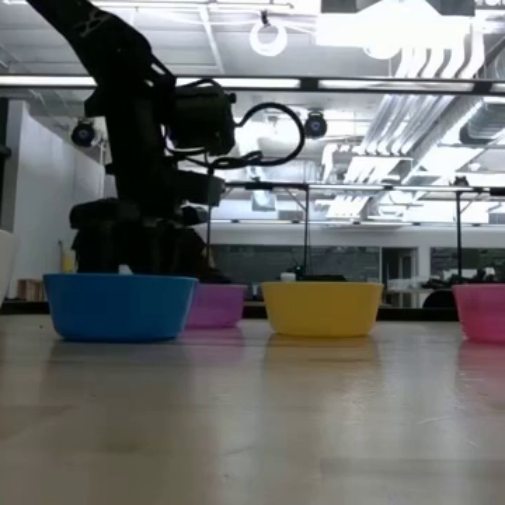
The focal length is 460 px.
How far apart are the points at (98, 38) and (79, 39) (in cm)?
1.9
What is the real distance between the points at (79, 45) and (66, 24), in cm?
2.1
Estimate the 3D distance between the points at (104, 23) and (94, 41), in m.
0.02
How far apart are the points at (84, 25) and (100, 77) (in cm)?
5.1
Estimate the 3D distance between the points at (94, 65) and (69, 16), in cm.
5.0
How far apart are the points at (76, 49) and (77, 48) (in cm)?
0.9
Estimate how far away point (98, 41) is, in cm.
45.9
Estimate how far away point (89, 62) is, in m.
0.48
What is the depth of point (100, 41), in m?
0.46
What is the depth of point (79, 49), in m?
0.48
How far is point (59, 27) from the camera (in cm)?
47.9
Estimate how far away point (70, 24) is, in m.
0.46
